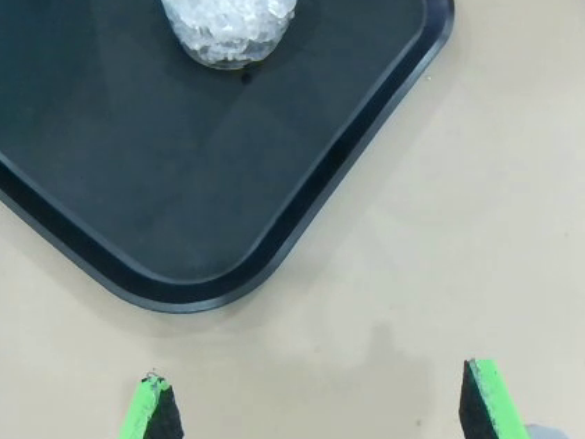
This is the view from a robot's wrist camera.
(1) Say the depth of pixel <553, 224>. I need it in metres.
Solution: 0.264
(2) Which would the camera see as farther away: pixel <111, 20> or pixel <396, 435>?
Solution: pixel <111, 20>
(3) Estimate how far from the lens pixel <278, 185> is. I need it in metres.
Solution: 0.253
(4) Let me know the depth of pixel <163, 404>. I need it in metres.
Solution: 0.129
